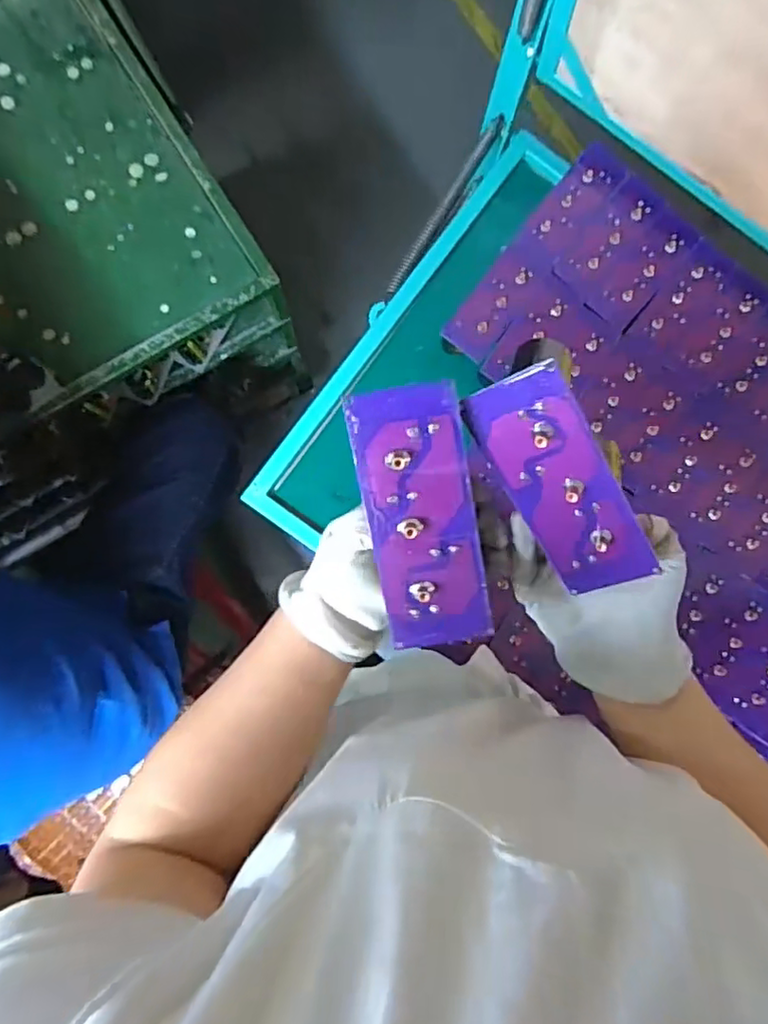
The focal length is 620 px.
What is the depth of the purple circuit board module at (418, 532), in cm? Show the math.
Edge pixels: (398, 387), (439, 645)
Physical size ≈ 13.2 cm
Apparent size = sqrt((439 - 398)^2 + (645 - 387)^2) = 261 px
Distance = focal length * physical size / apparent size = 620 * 13.2 / 261 = 31.4 cm
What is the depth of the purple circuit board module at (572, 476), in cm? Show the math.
Edge pixels: (507, 377), (615, 586)
Physical size ≈ 12.2 cm
Apparent size = sqrt((615 - 507)^2 + (586 - 377)^2) = 235 px
Distance = focal length * physical size / apparent size = 620 * 12.2 / 235 = 32.2 cm
